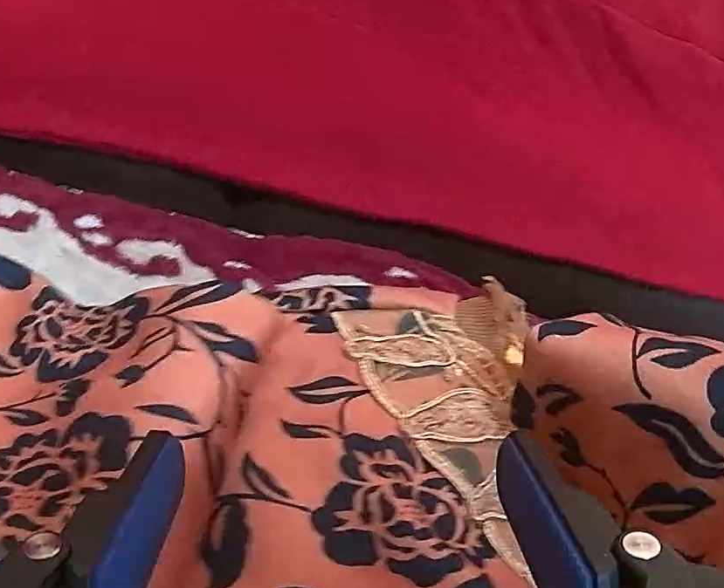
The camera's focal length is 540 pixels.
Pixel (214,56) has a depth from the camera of 350 millimetres.
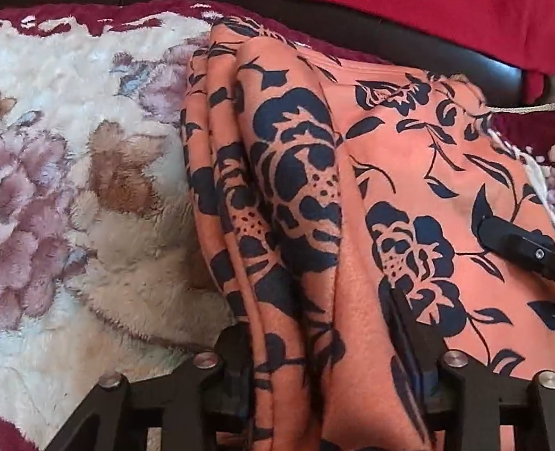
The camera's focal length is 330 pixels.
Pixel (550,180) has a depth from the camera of 380 millimetres.
